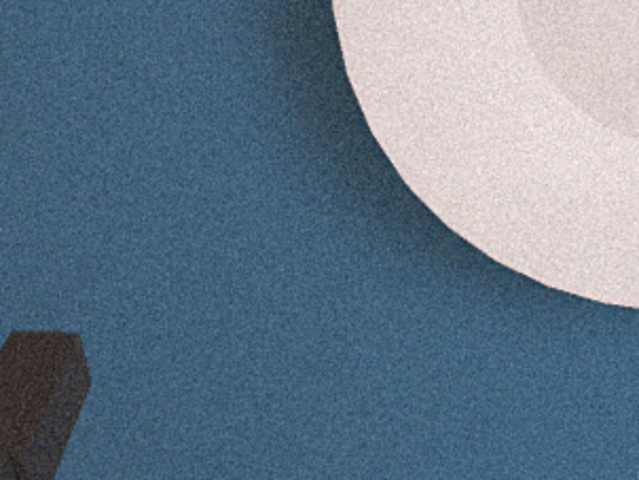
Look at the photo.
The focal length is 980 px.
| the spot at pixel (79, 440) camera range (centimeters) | 33.9 |
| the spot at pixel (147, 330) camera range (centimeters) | 30.8 |
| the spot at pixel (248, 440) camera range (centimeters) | 33.5 |
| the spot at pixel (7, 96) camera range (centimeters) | 26.2 |
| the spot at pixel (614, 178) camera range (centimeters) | 25.4 |
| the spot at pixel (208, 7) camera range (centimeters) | 24.3 |
